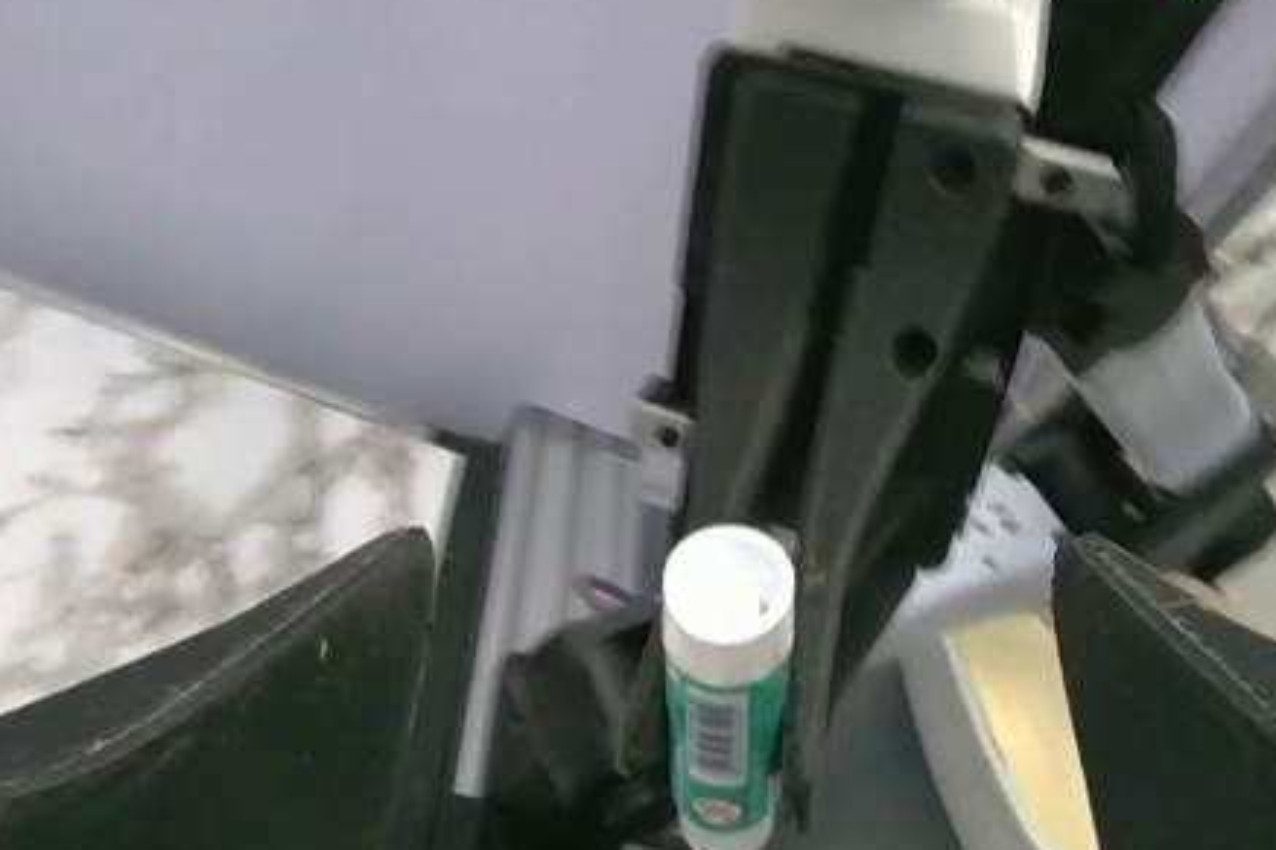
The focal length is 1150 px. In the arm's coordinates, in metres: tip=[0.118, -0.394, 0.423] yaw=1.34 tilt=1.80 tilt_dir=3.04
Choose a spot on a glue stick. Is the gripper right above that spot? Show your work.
Glue stick: pixel (728, 588)
Going straight down, the gripper lands at: (690, 629)
Error right in the image ≈ 0.003 m
Error up in the image ≈ 0.007 m
Image right, in the arm's axes = (cos(yaw), sin(yaw)) = (cos(1.34), sin(1.34)) = (0.229, 0.973)
Image up, in the arm's axes = (-sin(yaw), cos(yaw)) = (-0.973, 0.229)
Move = error right × image right + error up × image up = 0.003 × (0.229, 0.973) + 0.007 × (-0.973, 0.229) = (-0.006, 0.005) m
Target = tip + move = (0.118, -0.394) + (-0.006, 0.005) = (0.112, -0.389) m
Distance to move = √((-0.006)² + 0.005²) = 0.008 m
Lined up (within 0.02 m)? 0.008 < 0.02, so yes
